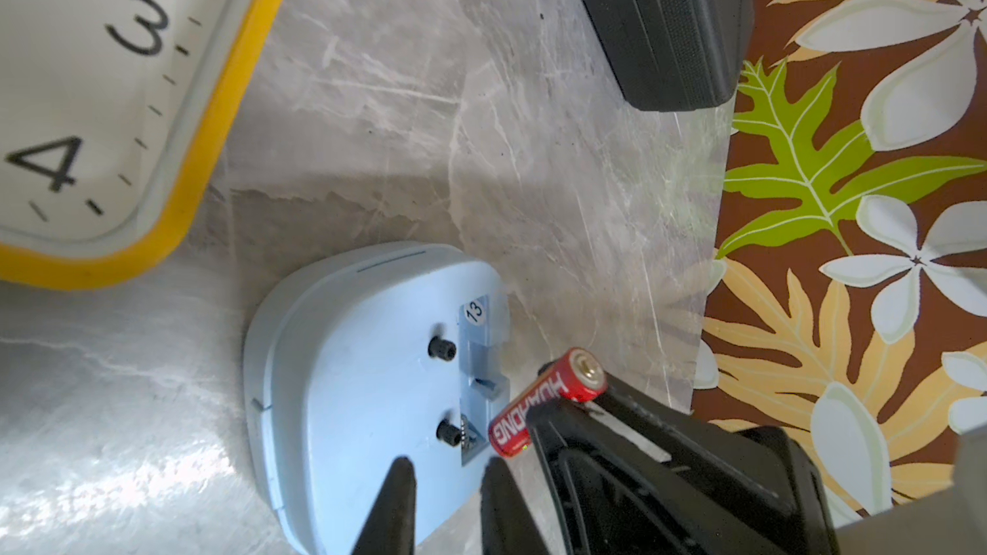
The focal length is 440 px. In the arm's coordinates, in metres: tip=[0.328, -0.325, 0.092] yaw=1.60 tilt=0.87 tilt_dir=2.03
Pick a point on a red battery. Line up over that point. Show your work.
Red battery: at (574, 378)
Where the gripper would land: (344, 419)
Offset right in the image ≈ 0.048 m
Offset up in the image ≈ 0.008 m
Image right, in the arm's axes = (cos(yaw), sin(yaw)) = (cos(1.60), sin(1.60)) = (-0.029, 1.000)
Image up, in the arm's axes = (-sin(yaw), cos(yaw)) = (-1.000, -0.029)
Move = offset right × image right + offset up × image up = 0.048 × (-0.029, 1.000) + 0.008 × (-1.000, -0.029) = (-0.009, 0.048) m
Target = tip + move = (0.328, -0.325) + (-0.009, 0.048) = (0.319, -0.277) m
Distance to move = √((-0.009)² + 0.048²) = 0.049 m
Lined up before moving (within 0.02 m)? 0.049 ≥ 0.02, so no
